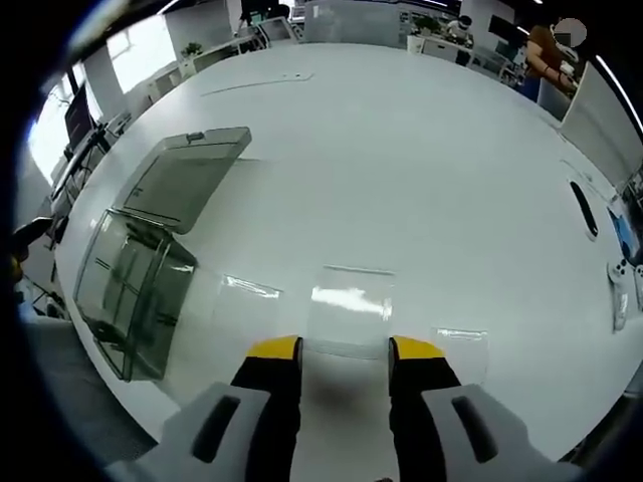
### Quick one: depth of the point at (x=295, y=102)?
266 mm.

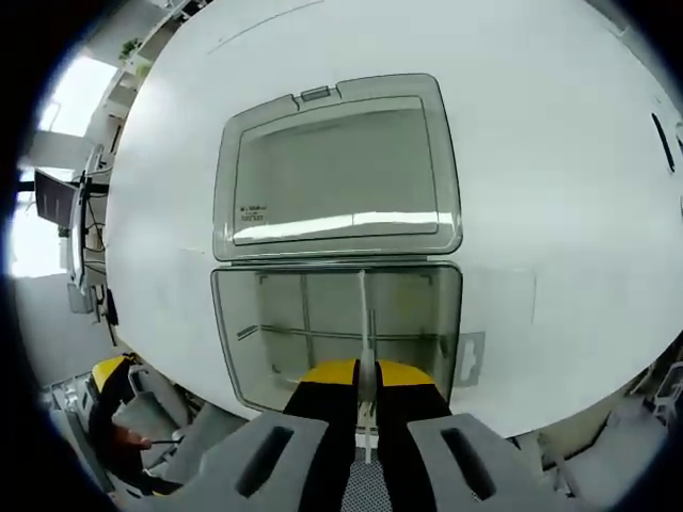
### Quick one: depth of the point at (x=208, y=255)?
193 mm.

